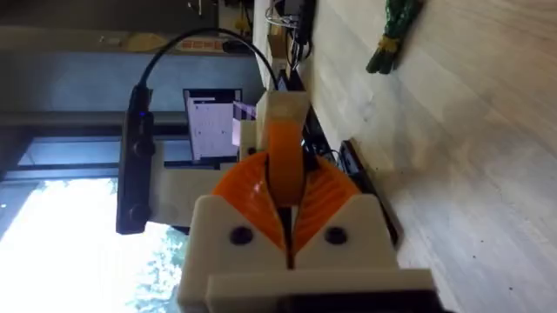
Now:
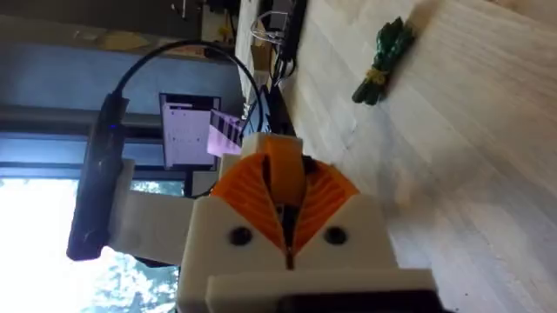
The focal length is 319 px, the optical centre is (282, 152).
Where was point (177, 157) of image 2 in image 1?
[203, 151]
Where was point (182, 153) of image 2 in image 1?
[208, 146]
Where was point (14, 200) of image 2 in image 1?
[58, 200]
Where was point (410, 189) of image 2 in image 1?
[425, 149]
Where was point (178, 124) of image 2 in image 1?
[203, 118]
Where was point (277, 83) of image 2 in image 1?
[295, 67]
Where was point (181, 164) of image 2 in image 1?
[208, 157]
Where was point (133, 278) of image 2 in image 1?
[170, 272]
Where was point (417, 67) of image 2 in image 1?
[426, 31]
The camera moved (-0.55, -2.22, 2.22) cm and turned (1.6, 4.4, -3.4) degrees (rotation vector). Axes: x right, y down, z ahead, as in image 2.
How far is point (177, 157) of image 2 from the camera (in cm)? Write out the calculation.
Same point in image 1: (203, 151)
Lens distortion: small
Corrected for the turn = (203, 151) rotated by (-1.6, -4.4, 3.4) degrees = (176, 154)
Shift in y = 154 - 157 = -3 px, too small to triangulate
Depth: about 217.9 cm
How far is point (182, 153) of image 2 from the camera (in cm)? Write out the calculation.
Same point in image 1: (208, 146)
Lens distortion: small
Corrected for the turn = (208, 146) rotated by (-1.6, -4.4, 3.4) degrees = (182, 150)
Shift in y = 150 - 153 = -3 px, too small to triangulate
Depth: about 216.6 cm
